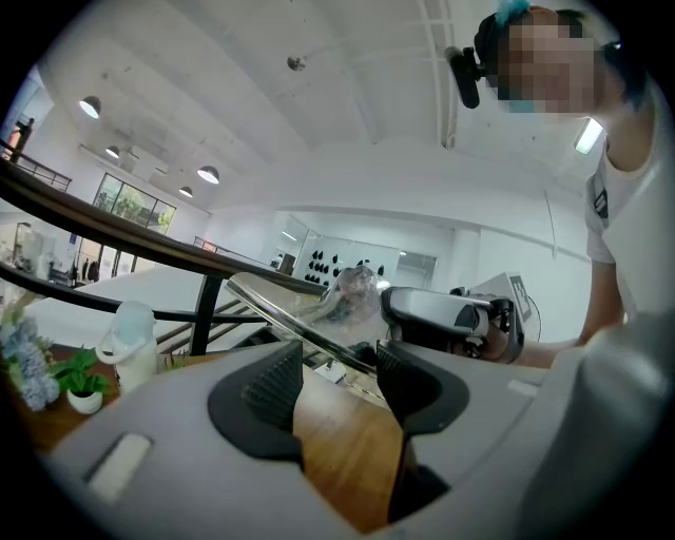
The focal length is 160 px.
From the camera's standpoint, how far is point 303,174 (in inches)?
110.78

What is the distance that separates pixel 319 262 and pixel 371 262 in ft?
4.949

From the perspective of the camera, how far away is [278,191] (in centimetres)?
300.3

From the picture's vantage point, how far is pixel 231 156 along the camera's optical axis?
3.166 m

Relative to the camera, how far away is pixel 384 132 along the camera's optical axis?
83.34 inches

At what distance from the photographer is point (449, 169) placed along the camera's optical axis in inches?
68.39

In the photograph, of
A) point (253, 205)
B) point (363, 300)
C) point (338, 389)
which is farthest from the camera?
point (253, 205)

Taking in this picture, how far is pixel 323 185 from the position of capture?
8.275 ft

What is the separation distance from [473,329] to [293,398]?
0.146m

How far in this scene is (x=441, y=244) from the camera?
3348mm

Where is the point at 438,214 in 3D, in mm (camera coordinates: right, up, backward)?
(1155, 625, -1679)

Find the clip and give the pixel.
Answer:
(280, 308)

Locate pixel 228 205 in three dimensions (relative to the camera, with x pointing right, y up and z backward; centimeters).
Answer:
(-324.5, 179.0, -387.8)

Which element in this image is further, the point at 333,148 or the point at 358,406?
the point at 333,148

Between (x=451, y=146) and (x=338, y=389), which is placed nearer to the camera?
(x=338, y=389)

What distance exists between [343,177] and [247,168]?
10.467 ft

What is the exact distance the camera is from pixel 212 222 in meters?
4.508

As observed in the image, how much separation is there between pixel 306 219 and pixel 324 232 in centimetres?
65.8
